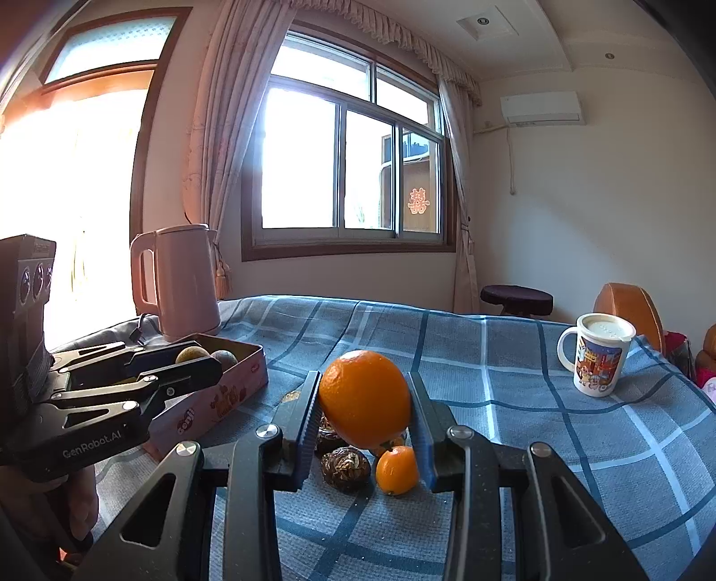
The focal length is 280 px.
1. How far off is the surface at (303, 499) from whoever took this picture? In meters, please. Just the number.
0.17
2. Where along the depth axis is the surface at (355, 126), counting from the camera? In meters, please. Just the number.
1.56
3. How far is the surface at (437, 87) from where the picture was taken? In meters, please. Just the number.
1.81
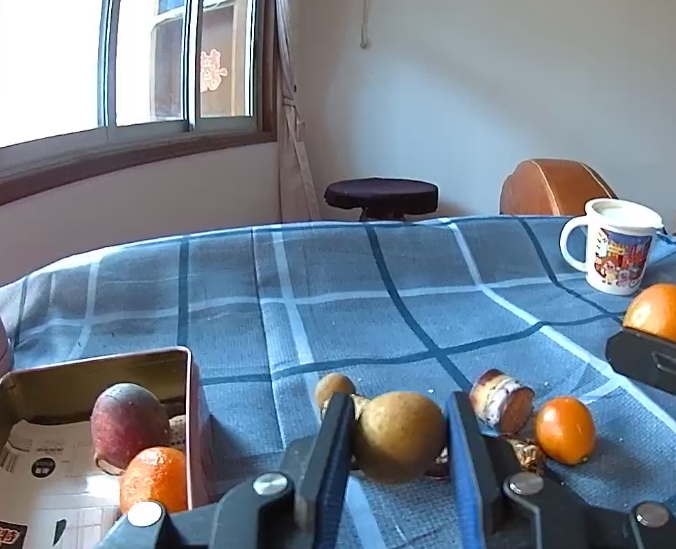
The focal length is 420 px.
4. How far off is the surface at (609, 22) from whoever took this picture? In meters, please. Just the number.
1.80
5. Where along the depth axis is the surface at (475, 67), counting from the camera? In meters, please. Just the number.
2.18
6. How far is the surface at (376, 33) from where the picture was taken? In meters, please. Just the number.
2.28
